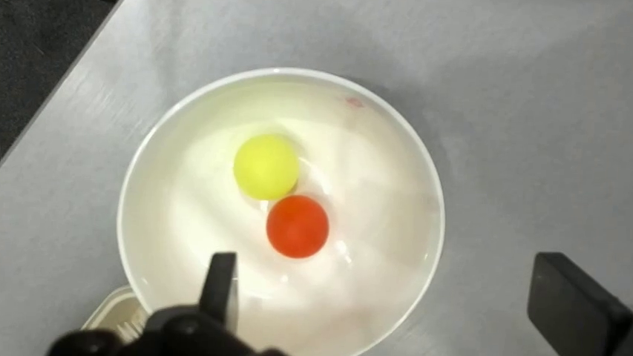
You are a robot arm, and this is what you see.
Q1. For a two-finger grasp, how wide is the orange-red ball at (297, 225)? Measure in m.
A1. 0.038 metres

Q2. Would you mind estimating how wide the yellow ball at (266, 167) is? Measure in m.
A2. 0.039 metres

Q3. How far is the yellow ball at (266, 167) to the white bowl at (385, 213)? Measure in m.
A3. 0.079 metres

